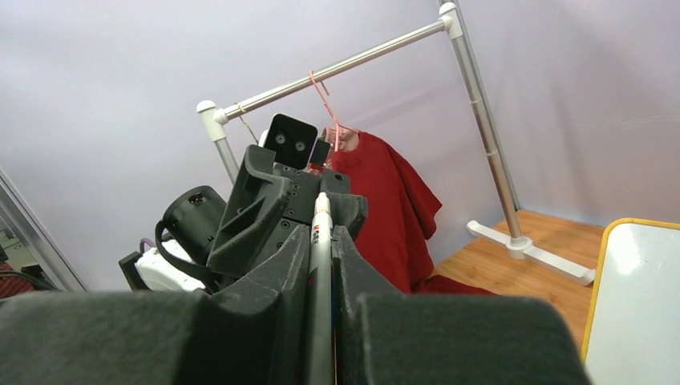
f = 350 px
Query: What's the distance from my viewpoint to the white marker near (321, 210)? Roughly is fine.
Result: 0.16 meters
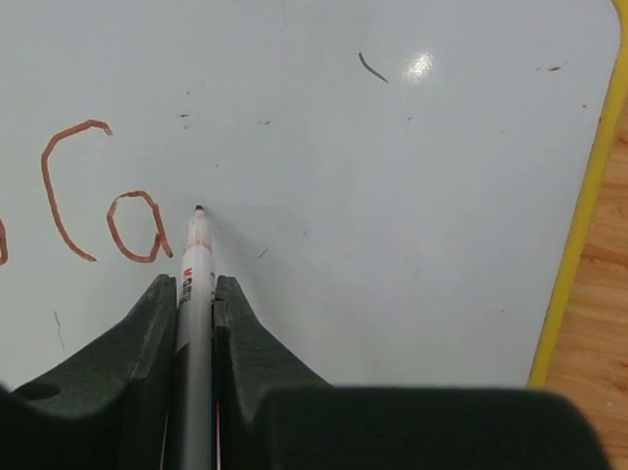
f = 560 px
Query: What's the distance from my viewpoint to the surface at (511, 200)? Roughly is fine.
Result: 0.20 meters
